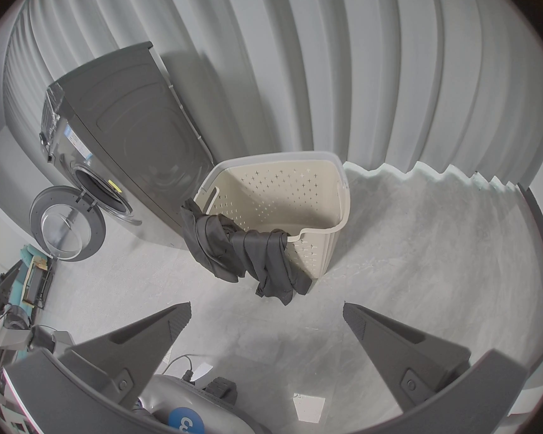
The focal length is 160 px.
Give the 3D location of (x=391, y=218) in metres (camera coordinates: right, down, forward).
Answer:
(0.523, 0.005, 0.620)

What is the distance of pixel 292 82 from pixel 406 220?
29.10 inches

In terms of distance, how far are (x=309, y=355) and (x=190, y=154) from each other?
86.5 centimetres

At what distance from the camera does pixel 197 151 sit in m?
0.66

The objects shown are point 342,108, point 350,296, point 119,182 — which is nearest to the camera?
point 119,182

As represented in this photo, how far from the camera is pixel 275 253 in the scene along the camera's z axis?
34.4cm

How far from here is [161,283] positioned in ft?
2.28

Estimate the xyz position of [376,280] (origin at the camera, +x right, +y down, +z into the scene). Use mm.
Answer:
(373, 223, 500)

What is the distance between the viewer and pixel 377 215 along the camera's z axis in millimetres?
649

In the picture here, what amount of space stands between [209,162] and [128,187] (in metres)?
0.42

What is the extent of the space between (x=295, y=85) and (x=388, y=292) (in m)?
0.84

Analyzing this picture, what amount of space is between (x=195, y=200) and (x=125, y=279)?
89.4 centimetres

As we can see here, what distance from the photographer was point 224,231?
340 millimetres

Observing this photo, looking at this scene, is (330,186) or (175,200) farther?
(175,200)

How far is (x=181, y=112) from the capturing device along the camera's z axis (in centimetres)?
53.7

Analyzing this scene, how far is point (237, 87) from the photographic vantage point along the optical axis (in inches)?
23.00

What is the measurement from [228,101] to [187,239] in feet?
2.05

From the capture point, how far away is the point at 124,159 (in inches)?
14.04

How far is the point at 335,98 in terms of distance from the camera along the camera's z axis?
0.54 meters

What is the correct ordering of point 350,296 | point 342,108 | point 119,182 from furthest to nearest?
point 342,108 > point 350,296 > point 119,182

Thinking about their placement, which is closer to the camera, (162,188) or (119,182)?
(119,182)

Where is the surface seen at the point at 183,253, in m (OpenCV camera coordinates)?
(-0.454, 0.190, 0.771)

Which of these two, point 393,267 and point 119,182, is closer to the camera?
point 119,182
